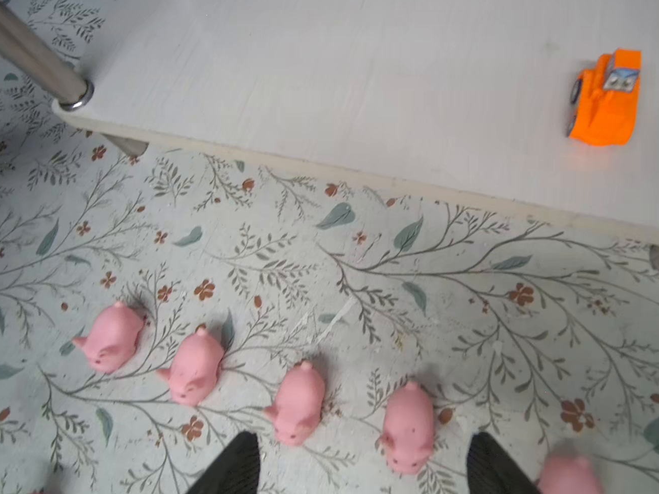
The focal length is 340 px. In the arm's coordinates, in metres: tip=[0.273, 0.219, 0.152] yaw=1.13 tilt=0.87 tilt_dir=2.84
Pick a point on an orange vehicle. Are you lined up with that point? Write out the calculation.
Orange vehicle: pixel (605, 101)
Where the gripper would land if lowered straight down: (392, 425)
Gap right in the picture ≈ 0.121 m
Gap up in the picture ≈ 0.147 m
Picture right, in the arm's axes = (cos(yaw), sin(yaw)) = (cos(1.13), sin(1.13)) = (0.427, 0.904)
Picture up, in the arm's axes = (-sin(yaw), cos(yaw)) = (-0.904, 0.427)
Move = gap right × picture right + gap up × picture up = 0.121 × (0.427, 0.904) + 0.147 × (-0.904, 0.427) = (-0.081, 0.172) m
Target = tip + move = (0.273, 0.219) + (-0.081, 0.172) = (0.192, 0.391) m
Length of the move = √((-0.081)² + 0.172²) = 0.190 m
Lined up (within 0.02 m)? 0.190 ≥ 0.02, so no
